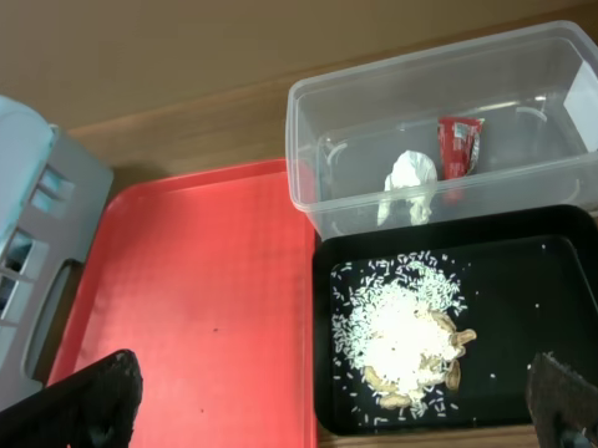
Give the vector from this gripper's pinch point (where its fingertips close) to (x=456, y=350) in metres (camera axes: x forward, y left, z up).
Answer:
(0.261, -0.135, -0.080)

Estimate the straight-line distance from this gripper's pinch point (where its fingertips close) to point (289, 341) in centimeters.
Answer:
33.0

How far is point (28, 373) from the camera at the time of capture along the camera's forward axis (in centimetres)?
47.1

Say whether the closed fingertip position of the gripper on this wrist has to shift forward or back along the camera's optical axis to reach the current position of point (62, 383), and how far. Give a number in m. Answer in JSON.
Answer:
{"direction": "back", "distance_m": 0.017}

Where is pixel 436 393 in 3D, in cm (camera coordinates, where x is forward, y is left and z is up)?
(34.5, -12.1, -15.0)

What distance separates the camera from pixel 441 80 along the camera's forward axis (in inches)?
17.86

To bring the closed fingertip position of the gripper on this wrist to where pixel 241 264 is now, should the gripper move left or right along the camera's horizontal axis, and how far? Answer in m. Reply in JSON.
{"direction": "left", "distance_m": 0.074}

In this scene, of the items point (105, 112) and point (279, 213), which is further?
point (105, 112)

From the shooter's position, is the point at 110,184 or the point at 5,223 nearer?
the point at 5,223

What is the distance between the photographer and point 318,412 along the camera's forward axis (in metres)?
0.339

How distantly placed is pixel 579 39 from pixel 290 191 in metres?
0.328

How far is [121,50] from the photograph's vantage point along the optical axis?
0.617 meters

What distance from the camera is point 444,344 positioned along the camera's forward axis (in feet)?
1.179

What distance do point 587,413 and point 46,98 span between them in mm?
815

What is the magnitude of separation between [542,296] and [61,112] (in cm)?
76.8

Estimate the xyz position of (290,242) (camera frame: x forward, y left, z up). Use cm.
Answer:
(47.5, 0.8, -2.1)

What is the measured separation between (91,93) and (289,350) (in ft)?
1.789

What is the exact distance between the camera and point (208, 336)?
44.3 centimetres

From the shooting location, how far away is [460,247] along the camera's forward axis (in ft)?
1.343

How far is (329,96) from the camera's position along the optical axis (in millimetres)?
476

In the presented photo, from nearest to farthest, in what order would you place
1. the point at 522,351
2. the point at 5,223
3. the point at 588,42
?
the point at 522,351, the point at 588,42, the point at 5,223

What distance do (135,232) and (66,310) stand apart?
12.3cm

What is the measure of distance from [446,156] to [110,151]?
0.519 m

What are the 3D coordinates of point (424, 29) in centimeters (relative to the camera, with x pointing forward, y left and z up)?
(57.9, -18.5, 28.8)

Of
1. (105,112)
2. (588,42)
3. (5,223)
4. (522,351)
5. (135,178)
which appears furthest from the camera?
(105,112)

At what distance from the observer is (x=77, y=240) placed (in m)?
0.551

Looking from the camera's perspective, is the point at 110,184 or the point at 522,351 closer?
the point at 522,351
